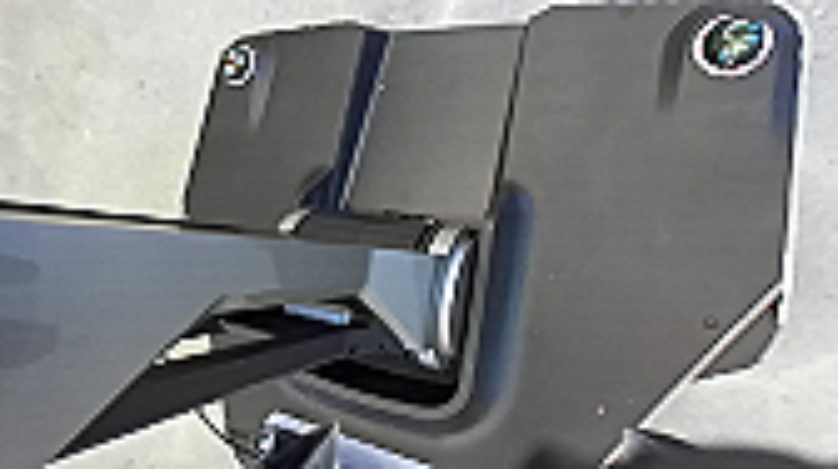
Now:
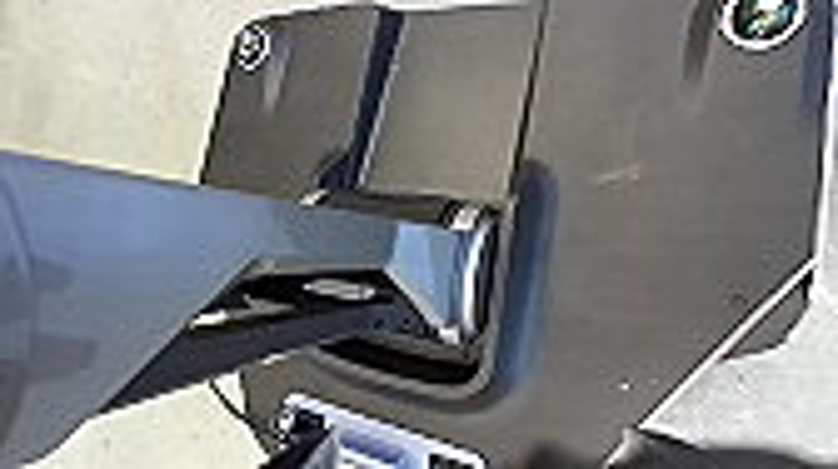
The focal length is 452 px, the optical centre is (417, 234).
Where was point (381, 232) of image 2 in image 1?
[354, 259]
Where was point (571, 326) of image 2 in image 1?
[548, 347]
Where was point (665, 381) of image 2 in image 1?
[641, 402]
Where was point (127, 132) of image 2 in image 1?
[114, 143]
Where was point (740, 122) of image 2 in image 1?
[712, 147]
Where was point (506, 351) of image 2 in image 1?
[484, 372]
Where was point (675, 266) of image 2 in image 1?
[650, 289]
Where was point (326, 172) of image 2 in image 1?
[311, 189]
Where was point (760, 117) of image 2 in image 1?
[731, 143]
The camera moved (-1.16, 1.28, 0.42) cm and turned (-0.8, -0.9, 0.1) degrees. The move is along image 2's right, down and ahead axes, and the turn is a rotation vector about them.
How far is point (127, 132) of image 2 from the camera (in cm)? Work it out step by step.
Same point in image 1: (114, 143)
Lens distortion: small
With the camera's turn undone = (114, 143) rotated by (0.8, 0.9, -0.1) degrees = (123, 138)
Disparity in y = 138 - 132 = 6 px, too small to triangulate
Depth ≈ 108.7 cm
